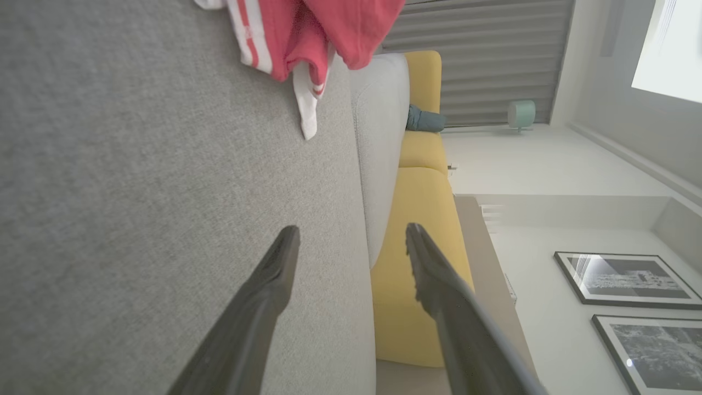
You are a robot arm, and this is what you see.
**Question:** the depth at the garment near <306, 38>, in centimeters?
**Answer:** 14.6cm.

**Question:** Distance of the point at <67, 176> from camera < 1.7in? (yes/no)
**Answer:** No.

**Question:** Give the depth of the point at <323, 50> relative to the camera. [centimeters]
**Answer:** 15.3cm.

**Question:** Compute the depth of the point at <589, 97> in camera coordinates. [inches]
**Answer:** 119.6in.

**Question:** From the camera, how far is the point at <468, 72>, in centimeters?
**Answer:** 332.1cm.

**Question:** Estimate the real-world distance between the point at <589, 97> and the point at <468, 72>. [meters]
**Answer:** 1.429m.

